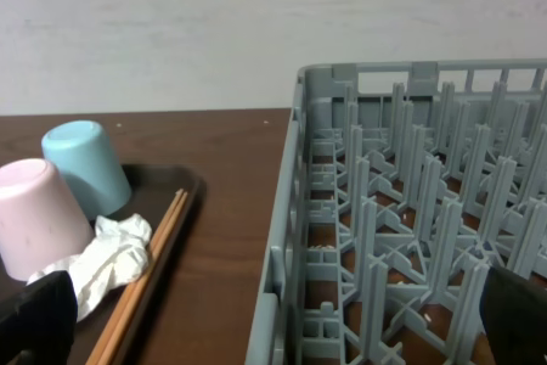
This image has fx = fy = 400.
**Question:** How far left or right of the fingertips is the pale pink cup @ (x=39, y=226)?
Options: 19.5 cm to the right | 19.5 cm to the left
**Answer:** 19.5 cm to the left

**Question:** Should the end effector go left or right so it's aligned with the light-blue cup @ (x=78, y=149)?
Options: right | left
**Answer:** left

**Question:** Tell me how much farther the gripper must advance to line up with the light-blue cup @ (x=78, y=149).
Options: 26.4 cm | 83.6 cm | 56.9 cm | 38.7 cm
**Answer:** 26.4 cm

**Question:** Distance the end effector must still advance to draw level with the pale pink cup @ (x=39, y=226)?
Options: 19.0 cm | 12.9 cm
**Answer:** 19.0 cm

